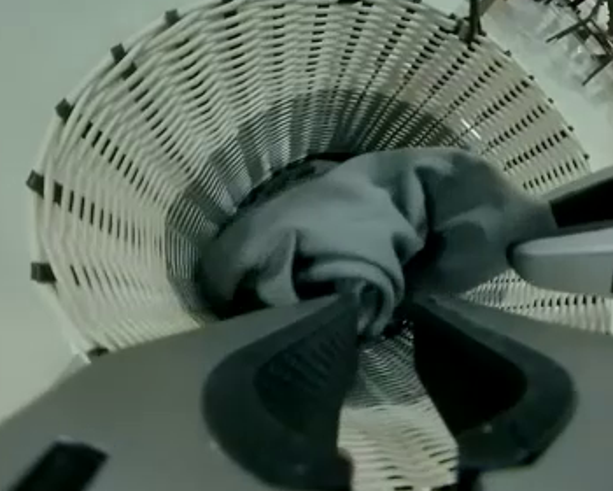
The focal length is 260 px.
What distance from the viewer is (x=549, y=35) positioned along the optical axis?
3.244 ft

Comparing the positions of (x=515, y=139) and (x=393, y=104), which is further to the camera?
(x=393, y=104)

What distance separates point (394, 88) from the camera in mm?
272

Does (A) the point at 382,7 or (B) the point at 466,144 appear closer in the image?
(A) the point at 382,7

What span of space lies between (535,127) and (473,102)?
3.25 inches

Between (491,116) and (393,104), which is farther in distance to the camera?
(393,104)

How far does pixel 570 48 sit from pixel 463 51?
258.2 centimetres

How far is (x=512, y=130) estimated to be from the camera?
0.226 meters

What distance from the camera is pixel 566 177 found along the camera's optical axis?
0.196 metres

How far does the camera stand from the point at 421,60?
0.726ft

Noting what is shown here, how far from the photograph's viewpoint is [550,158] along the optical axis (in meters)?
0.203

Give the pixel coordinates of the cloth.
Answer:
[361,218]

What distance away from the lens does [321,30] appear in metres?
0.186

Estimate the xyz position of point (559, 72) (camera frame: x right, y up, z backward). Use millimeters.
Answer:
(1562, 1018, -898)

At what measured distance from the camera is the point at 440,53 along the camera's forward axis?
204 mm

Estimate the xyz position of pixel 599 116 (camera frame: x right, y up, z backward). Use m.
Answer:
(1.962, 0.752, -0.913)

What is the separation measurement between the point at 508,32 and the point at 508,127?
4.938 ft

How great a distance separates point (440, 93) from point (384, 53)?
0.093 meters
